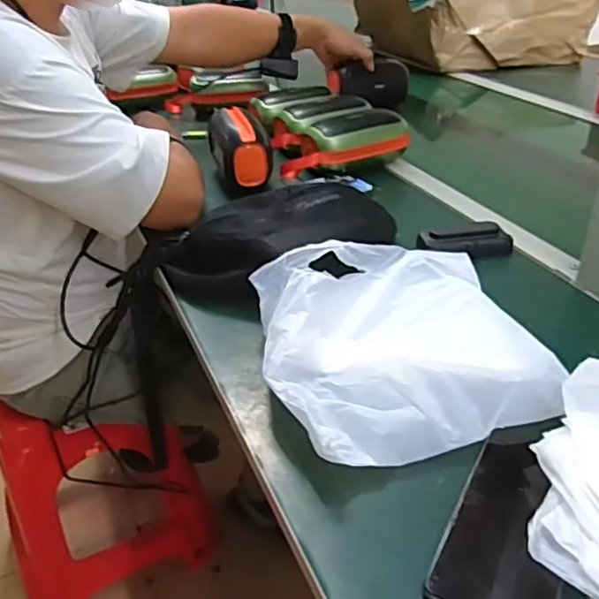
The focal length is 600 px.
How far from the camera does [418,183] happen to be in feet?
2.991

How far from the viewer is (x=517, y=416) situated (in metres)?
0.472

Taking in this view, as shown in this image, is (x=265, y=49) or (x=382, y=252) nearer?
(x=382, y=252)

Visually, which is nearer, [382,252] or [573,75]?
[382,252]

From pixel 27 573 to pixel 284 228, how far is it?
35.60 inches

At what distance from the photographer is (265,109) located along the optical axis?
3.494ft

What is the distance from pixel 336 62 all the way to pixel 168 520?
39.31 inches

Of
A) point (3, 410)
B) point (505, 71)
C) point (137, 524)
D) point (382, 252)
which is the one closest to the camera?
point (382, 252)

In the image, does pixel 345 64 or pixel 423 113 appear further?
pixel 423 113

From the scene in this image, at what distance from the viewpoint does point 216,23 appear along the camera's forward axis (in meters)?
1.057

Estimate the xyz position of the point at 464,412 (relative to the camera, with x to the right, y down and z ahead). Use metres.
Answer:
(0.127, 0.087, 0.464)

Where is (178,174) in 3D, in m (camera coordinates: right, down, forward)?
(-0.156, -0.160, 0.770)

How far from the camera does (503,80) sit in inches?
59.35

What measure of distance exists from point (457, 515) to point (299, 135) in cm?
70.0

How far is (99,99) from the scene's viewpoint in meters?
0.707

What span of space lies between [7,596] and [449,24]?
160.3 cm

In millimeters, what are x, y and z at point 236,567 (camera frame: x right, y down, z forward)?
(-135, 572, 1283)

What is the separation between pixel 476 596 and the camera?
0.366 meters

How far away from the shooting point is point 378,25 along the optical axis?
1646mm

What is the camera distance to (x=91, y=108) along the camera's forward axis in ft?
2.266

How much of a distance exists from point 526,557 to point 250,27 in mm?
989

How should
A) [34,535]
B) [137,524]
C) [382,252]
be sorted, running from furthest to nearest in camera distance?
[137,524], [34,535], [382,252]

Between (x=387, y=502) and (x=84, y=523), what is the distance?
110.1cm
